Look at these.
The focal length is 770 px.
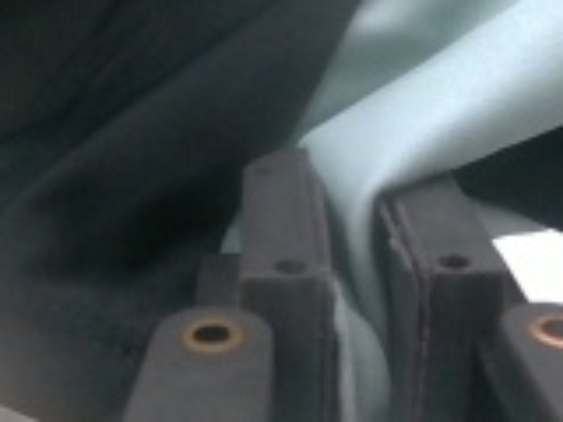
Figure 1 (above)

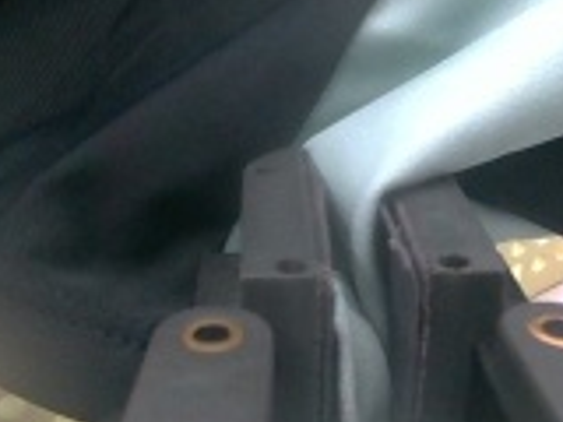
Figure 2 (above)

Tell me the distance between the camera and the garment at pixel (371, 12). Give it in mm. 111 millimeters
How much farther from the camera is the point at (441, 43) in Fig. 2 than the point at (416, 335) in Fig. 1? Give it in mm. 30 millimeters
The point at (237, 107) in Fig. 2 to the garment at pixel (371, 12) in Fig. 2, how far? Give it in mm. 24 millimeters
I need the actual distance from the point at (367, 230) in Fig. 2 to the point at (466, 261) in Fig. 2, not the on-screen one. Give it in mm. 18 millimeters
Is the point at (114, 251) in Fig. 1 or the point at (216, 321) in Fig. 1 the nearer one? the point at (216, 321) in Fig. 1
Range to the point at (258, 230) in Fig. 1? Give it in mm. 85 millimeters
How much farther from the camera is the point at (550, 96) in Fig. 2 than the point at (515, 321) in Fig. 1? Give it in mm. 22 millimeters
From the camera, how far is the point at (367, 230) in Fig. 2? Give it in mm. 95 millimeters
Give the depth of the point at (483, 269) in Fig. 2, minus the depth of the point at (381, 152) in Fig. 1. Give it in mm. -21 millimeters
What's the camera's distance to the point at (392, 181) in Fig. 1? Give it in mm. 96 millimeters
